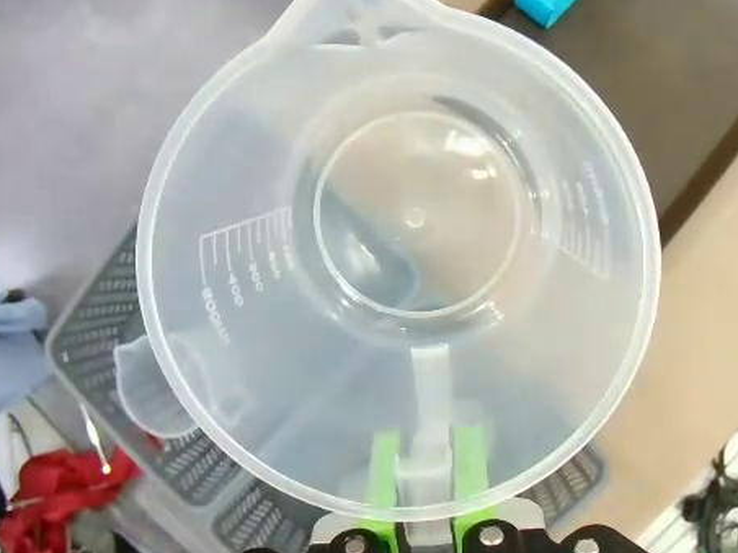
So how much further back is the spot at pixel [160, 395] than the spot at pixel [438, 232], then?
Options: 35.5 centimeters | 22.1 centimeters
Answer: 35.5 centimeters
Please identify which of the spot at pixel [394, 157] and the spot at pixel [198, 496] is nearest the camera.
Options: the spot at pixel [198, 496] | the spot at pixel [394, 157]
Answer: the spot at pixel [394, 157]
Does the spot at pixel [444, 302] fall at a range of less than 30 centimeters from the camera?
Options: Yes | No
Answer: Yes
